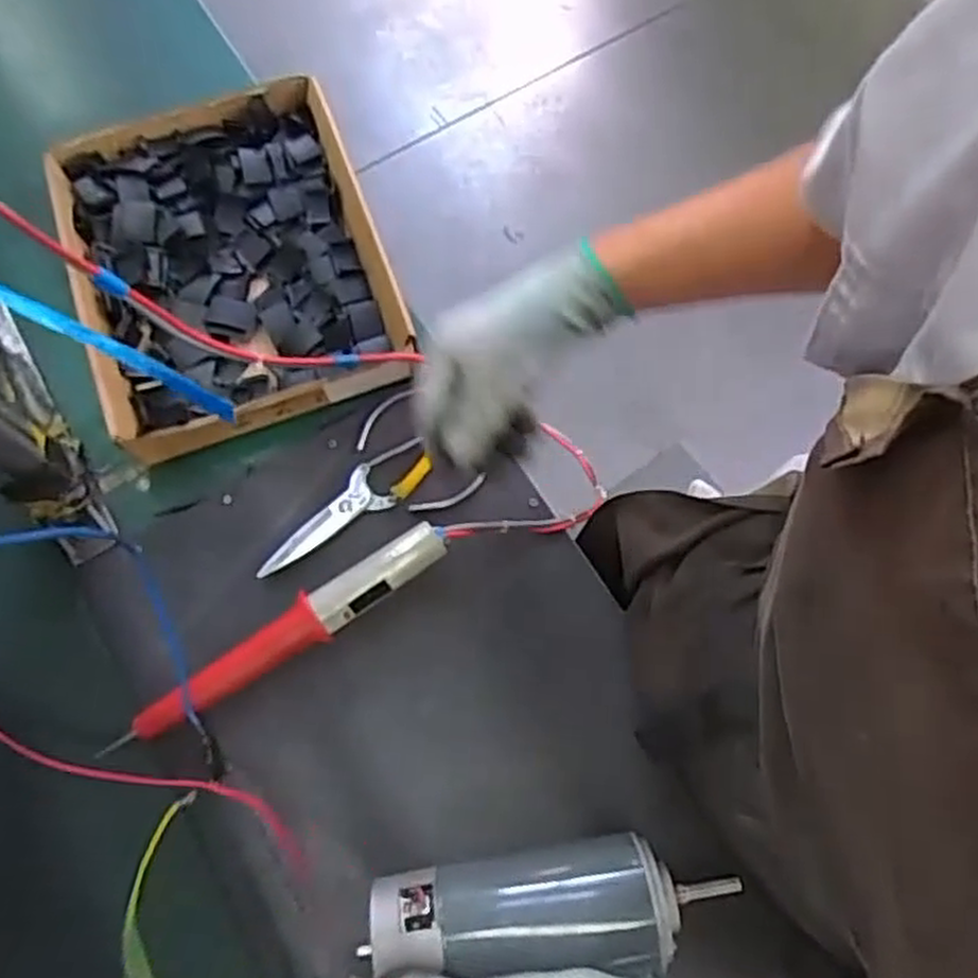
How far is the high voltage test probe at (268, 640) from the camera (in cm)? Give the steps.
Edge pixels: (103, 755), (429, 524)
Physical size: about 29.2 cm
Size in pixels = sqrt((429 - 103)^2 + (755 - 524)^2) = 400 px
Focal length: about 810 px
Distance from the camera = focal length * physical size / size in pixels = 810 * 29.2 / 400 = 59.1 cm
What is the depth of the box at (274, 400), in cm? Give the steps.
Edge pixels: (172, 108), (277, 423)
Physical size: about 28.1 cm
Size in pixels = sqrt((277 - 172)^2 + (423 - 108)^2) = 332 px
Distance from the camera = focal length * physical size / size in pixels = 810 * 28.1 / 332 = 68.6 cm
